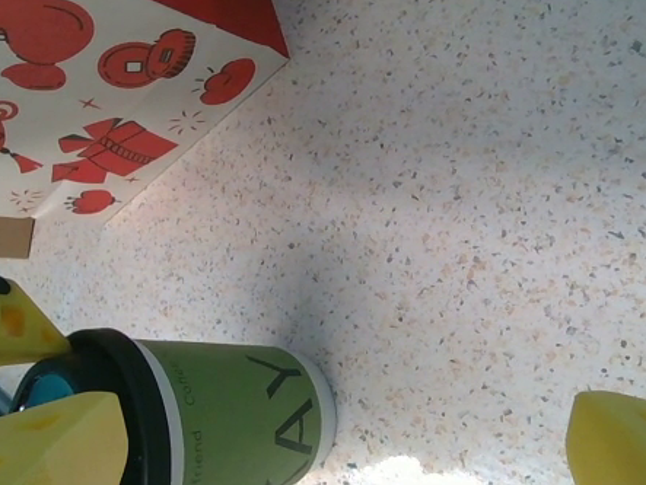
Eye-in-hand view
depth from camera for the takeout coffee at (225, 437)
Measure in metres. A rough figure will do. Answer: 0.21 m.
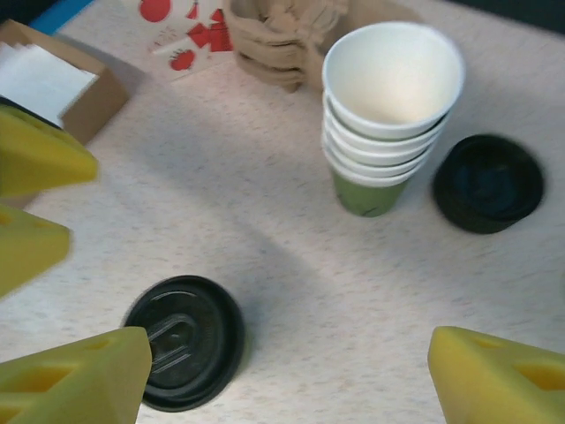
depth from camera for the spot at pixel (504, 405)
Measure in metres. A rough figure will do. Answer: 0.06 m.
